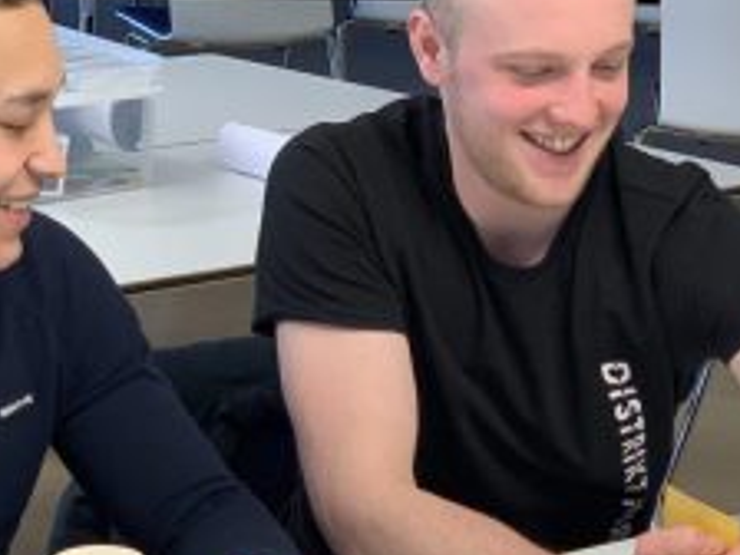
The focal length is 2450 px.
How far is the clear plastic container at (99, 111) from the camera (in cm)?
365.0
